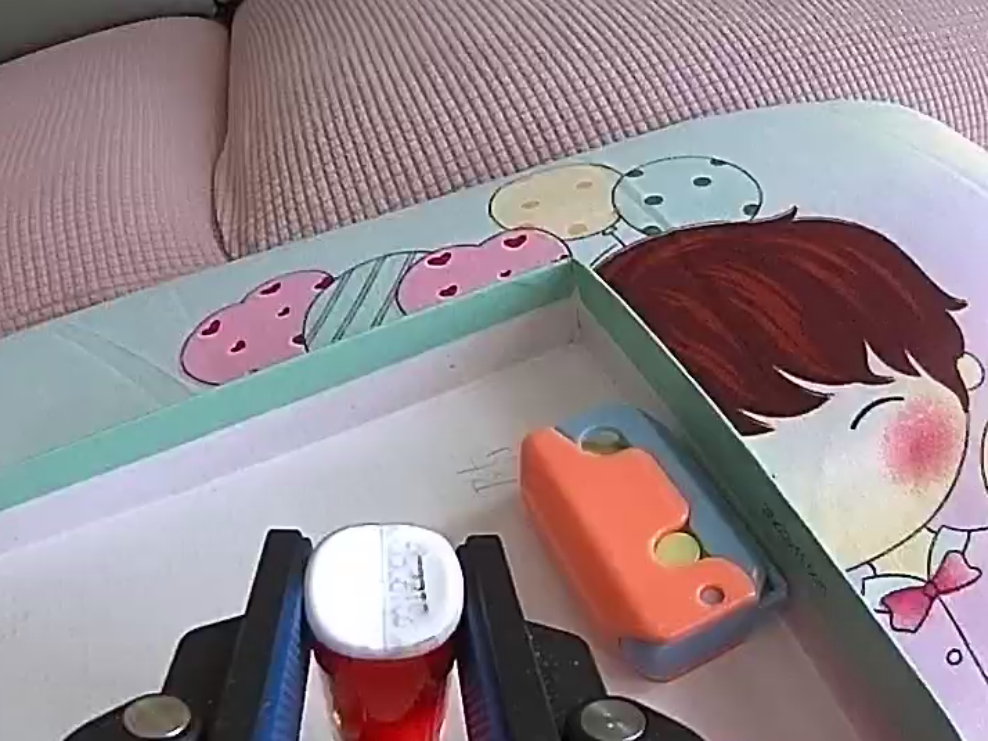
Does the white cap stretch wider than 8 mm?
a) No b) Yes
b)

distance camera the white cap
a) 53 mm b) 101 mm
b)

